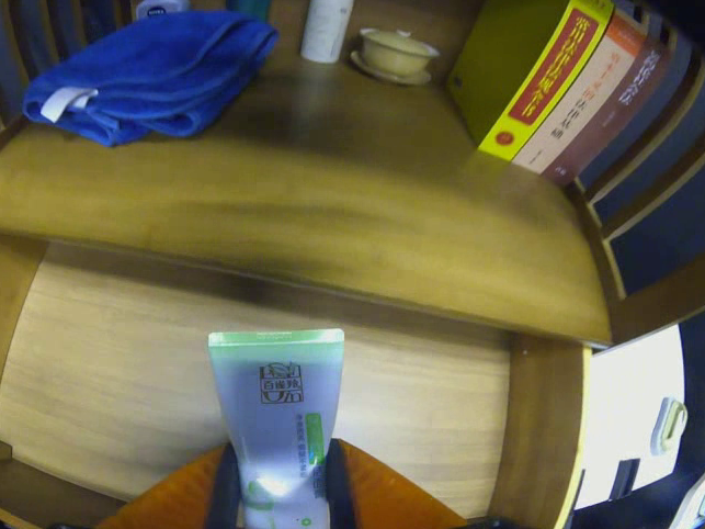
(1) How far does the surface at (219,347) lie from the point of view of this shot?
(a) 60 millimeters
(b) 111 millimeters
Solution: (b)
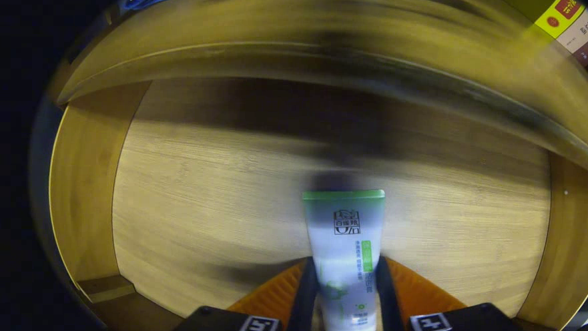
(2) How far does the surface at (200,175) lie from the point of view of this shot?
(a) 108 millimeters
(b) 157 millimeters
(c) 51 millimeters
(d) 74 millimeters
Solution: (b)
